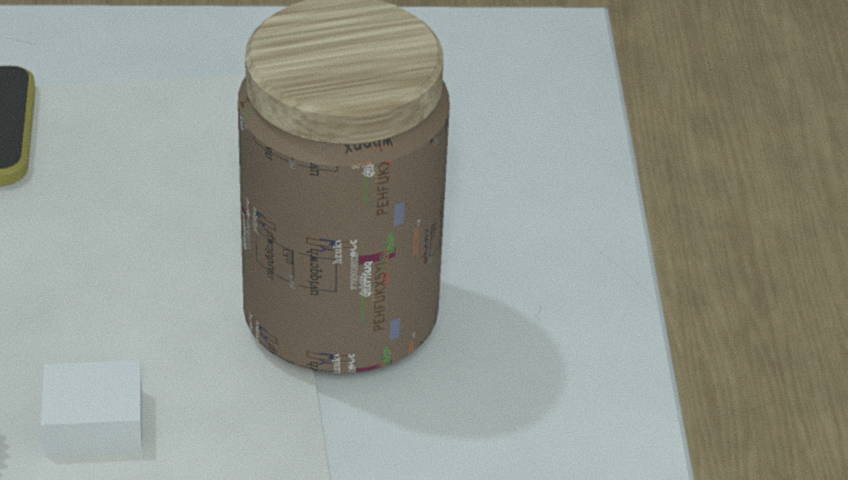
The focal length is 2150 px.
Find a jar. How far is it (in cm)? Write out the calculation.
Pixel: (342, 183)
Edge pixels: (240, 186), (445, 186)
Apparent size = 445 - 240 = 205 px
Physical size ~ 6.8 cm
Depth = focal length * physical size / apparent size = 2150 * 6.8 / 205 = 71.3 cm
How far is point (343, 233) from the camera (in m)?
0.698
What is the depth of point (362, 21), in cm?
70.4
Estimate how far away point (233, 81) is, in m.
0.871
